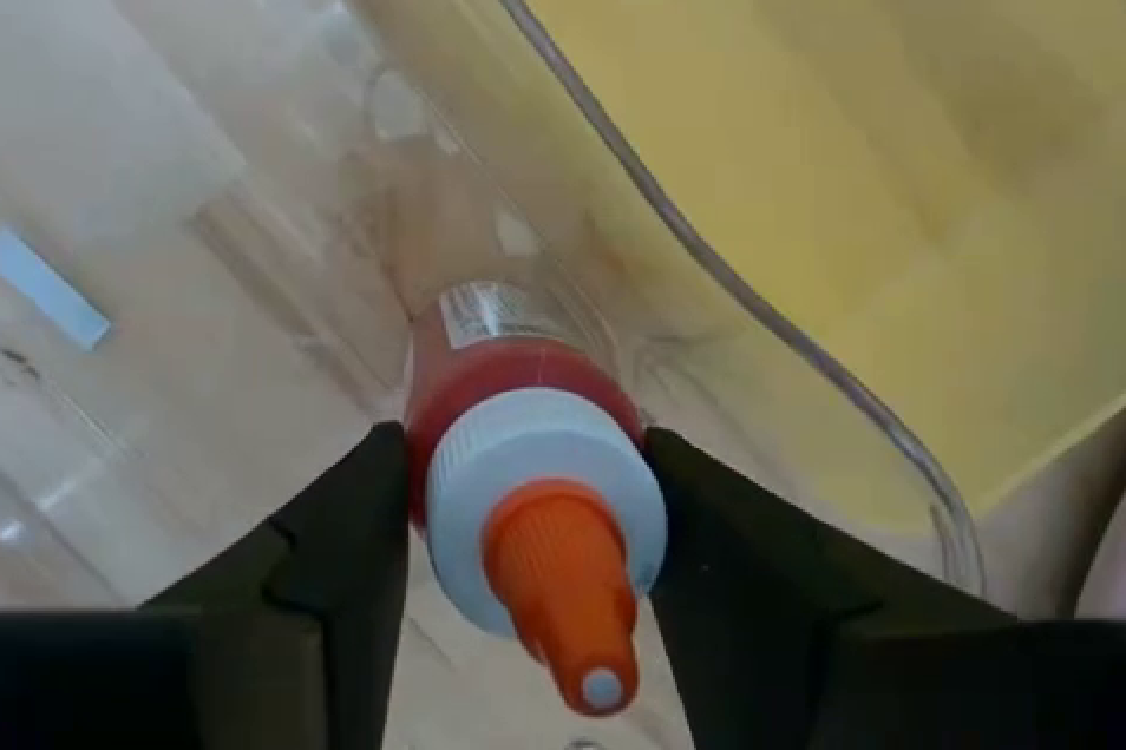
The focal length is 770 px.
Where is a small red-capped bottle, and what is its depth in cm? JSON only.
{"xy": [537, 494], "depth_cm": 8.0}
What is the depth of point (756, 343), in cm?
18.5
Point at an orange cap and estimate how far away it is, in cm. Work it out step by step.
Pixel: (553, 538)
Opposite edges: (507, 610), (628, 586)
Apparent span = sqrt((628 - 507)**2 + (610 - 586)**2) = 123 px
Actual span ~ 1.2 cm
Distance = focal length * actual span / apparent span = 770 * 1.2 / 123 = 7.5 cm
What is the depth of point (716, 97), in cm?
17.6
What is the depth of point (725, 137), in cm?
17.8
